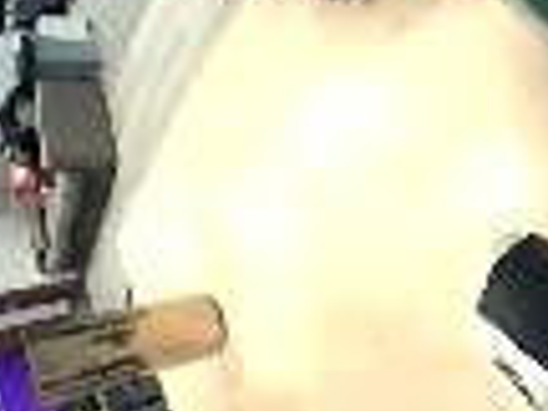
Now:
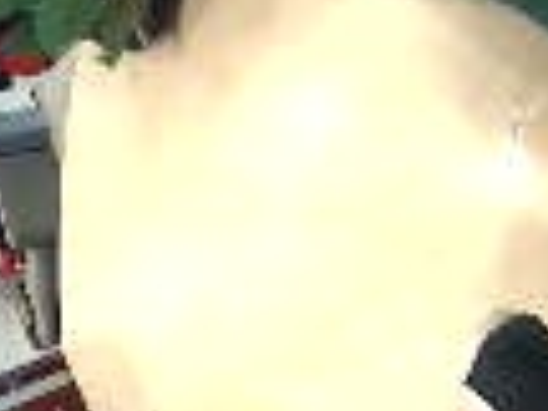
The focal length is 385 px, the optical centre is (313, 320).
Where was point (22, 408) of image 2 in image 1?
[14, 330]
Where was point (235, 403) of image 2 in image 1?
[347, 228]
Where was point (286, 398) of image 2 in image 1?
[397, 213]
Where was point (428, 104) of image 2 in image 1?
[515, 58]
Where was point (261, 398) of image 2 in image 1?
[374, 218]
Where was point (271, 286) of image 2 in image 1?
[407, 140]
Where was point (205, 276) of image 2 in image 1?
[351, 138]
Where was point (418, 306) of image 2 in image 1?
[496, 146]
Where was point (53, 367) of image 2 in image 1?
[54, 296]
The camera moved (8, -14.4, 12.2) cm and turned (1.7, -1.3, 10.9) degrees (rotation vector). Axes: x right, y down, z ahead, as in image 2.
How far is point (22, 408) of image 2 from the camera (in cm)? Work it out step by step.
Match in image 1: (14, 330)
Lens distortion: too large to triangulate
Depth ~ 340.9 cm
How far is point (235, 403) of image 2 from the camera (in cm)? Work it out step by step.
Match in image 1: (347, 228)
Lens distortion: small
With the camera's turn undone = (347, 228) rotated by (-1.7, 1.3, -10.9) degrees = (339, 234)
Shift in y = 234 - 403 = -169 px
Pixels from centre = 234 - 320 = -86 px
Depth = (focal length * move down - pixels from centre * move ahead) / shift = (385 * (-14.4) - (-86) * 12.2) / (-169) = (-5544 - (-1049.2)) / (-169) = -4494.8 / (-169) = 26.6 cm
